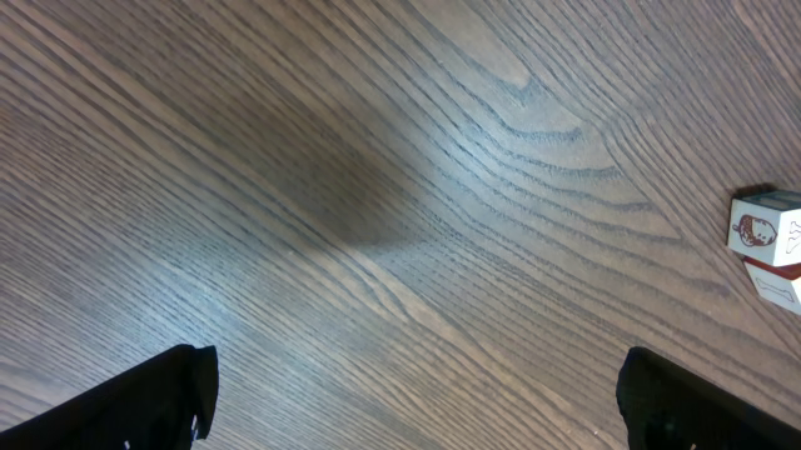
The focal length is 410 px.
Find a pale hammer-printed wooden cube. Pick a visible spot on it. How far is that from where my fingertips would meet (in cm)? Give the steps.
Where the fingertips would meet: at (397, 369), depth: about 9.5 cm
Pale hammer-printed wooden cube: at (766, 213), depth: about 20.7 cm
Forward = object depth - fingertip depth = 20.7 - 9.5 = 11.2 cm
Right of the fingertips: about 18.8 cm
Down from the fingertips: about -4.0 cm
Distance = sqrt(forward^2 + right^2 + down^2) = sqrt(11.2^2 + 18.8^2 + (-4.0)^2) = 22.2 cm
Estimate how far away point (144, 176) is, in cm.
19.1
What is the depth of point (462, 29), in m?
0.187
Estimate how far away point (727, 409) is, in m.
0.064
